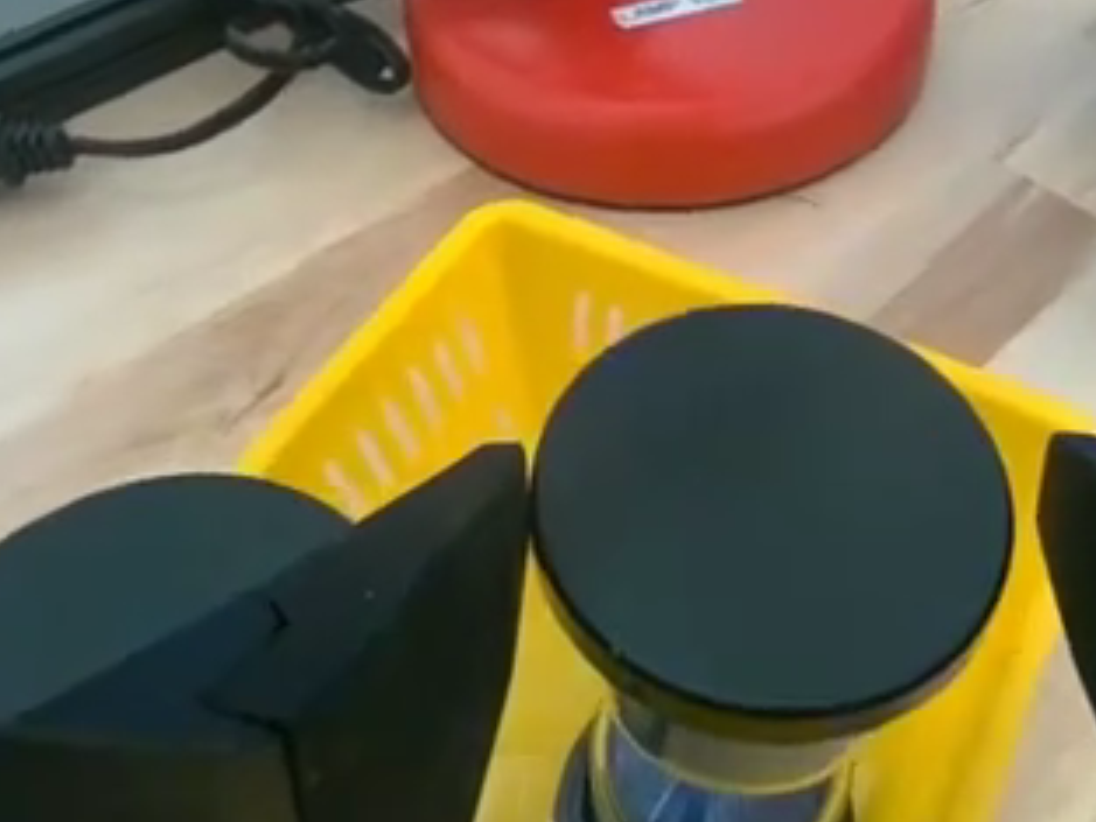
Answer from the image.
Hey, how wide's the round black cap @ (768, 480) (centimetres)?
3.8 centimetres

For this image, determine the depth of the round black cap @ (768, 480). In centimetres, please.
9.3 centimetres

